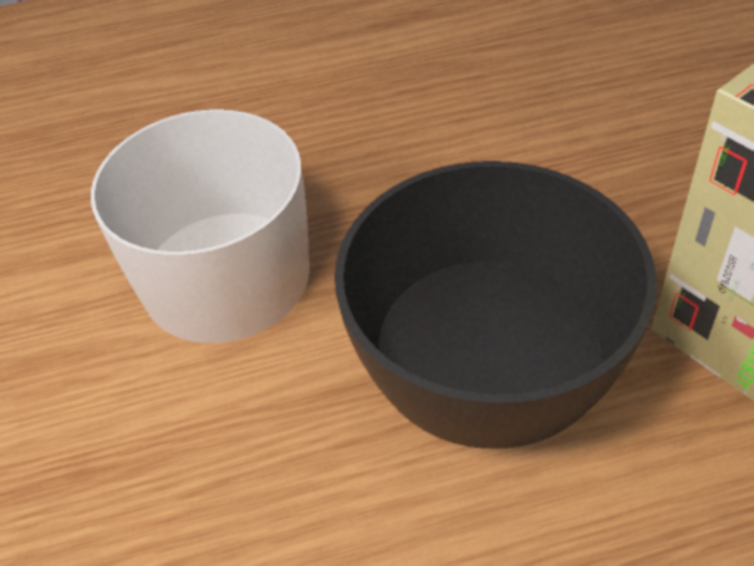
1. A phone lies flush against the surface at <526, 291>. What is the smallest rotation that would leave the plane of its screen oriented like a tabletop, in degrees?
0°.
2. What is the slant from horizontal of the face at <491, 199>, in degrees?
80°.
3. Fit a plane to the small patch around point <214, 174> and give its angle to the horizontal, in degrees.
86°.
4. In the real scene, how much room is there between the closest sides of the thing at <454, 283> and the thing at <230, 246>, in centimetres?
3.2 cm.
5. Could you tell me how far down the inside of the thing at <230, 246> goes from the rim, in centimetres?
8.2 cm.
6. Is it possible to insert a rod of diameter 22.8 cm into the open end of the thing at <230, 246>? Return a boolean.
False
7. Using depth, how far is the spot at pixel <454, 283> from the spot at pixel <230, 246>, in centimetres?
15.0 cm.
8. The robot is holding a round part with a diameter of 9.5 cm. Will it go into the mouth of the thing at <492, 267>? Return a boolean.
True
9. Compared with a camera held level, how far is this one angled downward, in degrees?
49°.
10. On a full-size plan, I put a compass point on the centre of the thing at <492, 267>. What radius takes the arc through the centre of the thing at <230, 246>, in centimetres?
17.5 cm.
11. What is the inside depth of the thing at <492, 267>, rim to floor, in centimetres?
6.7 cm.
